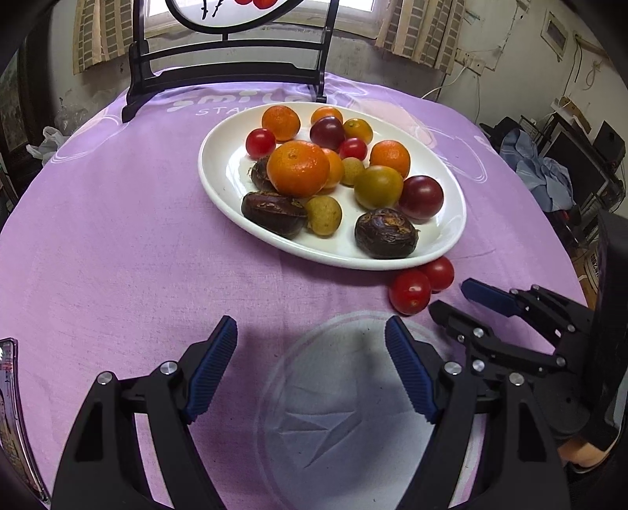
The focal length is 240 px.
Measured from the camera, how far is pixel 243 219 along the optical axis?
135mm

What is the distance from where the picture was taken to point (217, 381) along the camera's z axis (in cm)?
8.2

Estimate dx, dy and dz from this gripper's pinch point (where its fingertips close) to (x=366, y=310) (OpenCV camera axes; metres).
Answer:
(0.038, 0.000, 0.026)

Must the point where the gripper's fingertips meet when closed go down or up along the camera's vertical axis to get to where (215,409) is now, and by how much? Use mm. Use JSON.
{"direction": "down", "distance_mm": 50}

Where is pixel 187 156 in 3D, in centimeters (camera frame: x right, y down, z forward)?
(-13.2, -10.9, 21.8)

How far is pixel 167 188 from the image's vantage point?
0.621 feet

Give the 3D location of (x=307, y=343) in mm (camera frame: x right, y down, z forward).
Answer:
(-1, 51, 139)

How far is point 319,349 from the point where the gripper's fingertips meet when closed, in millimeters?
22

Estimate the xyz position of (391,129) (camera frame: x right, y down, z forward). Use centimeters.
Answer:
(10.6, -16.8, 27.0)

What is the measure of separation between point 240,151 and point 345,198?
0.117m

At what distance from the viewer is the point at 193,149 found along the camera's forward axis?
226 millimetres

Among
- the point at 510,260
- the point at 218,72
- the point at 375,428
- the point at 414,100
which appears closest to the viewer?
the point at 375,428

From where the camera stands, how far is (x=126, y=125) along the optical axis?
0.258 metres

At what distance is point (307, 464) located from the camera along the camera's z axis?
0.097 m

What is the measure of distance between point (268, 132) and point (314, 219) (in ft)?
0.367

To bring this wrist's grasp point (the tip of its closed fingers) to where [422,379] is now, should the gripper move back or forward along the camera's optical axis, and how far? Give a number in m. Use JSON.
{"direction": "back", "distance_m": 0.060}

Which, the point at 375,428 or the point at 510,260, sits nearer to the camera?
the point at 375,428

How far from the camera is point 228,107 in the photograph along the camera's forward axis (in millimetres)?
285

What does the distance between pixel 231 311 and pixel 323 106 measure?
27.6 cm

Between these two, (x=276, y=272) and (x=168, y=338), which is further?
(x=276, y=272)

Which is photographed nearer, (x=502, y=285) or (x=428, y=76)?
(x=502, y=285)

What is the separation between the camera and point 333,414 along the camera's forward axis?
0.383 feet

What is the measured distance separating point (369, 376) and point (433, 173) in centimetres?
22.5

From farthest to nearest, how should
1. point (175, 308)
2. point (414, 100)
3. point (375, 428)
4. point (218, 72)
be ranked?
1. point (414, 100)
2. point (218, 72)
3. point (175, 308)
4. point (375, 428)

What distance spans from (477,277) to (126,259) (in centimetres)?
30.4

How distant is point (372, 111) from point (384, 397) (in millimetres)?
401

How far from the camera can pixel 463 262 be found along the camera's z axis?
19.7 cm
